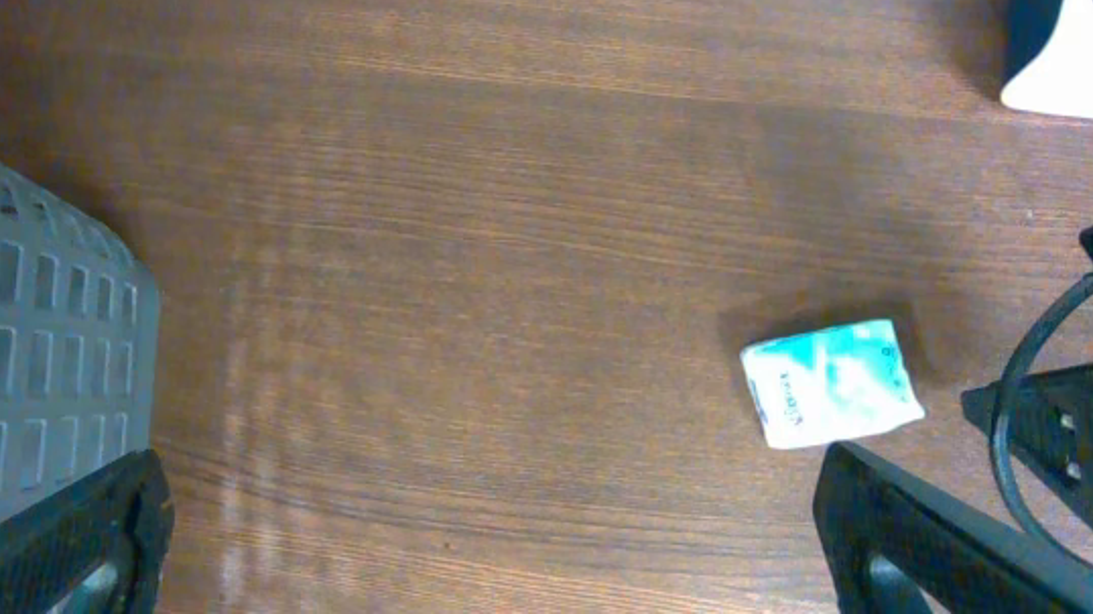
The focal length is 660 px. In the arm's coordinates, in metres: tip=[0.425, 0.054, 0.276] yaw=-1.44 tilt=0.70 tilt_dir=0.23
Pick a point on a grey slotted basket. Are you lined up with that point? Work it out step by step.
Grey slotted basket: pixel (1, 295)
Going straight down, the gripper lands at: (538, 431)
Offset right in the picture ≈ -0.209 m
Offset up in the picture ≈ 0.053 m
Picture right, in the arm's axes = (cos(yaw), sin(yaw)) = (cos(-1.44), sin(-1.44)) = (0.130, -0.991)
Picture up, in the arm's axes = (-sin(yaw), cos(yaw)) = (0.991, 0.130)
Move = offset right * picture right + offset up * picture up = -0.209 * (0.130, -0.991) + 0.053 * (0.991, 0.130) = (0.025, 0.214) m
New position = tip + move = (0.425, 0.054) + (0.025, 0.214) = (0.450, 0.268) m
Length of the move = sqrt(0.025^2 + 0.214^2) = 0.215 m
Lined up (within 0.02 m)? 0.215 >= 0.02, so no
